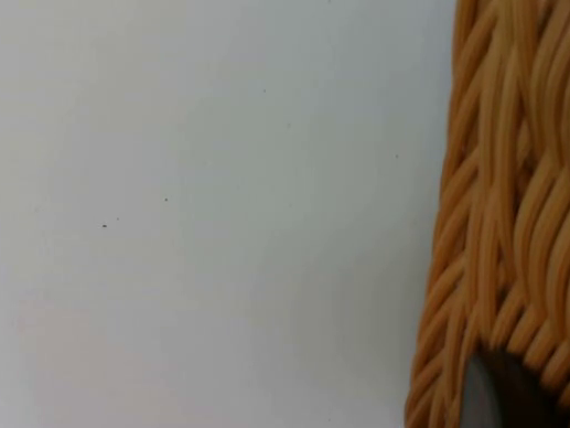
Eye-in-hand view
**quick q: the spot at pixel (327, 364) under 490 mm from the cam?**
Yes

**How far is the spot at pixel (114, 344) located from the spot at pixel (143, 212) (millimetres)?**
Roughly 48 mm in a straight line.

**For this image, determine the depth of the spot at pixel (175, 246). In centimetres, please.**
Roughly 23.3 cm.

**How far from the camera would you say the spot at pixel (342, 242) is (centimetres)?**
I'd say 26.4 cm.

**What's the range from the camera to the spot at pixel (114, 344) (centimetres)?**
Approximately 23.3 cm.

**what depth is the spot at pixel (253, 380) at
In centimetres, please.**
I'd say 26.4 cm.

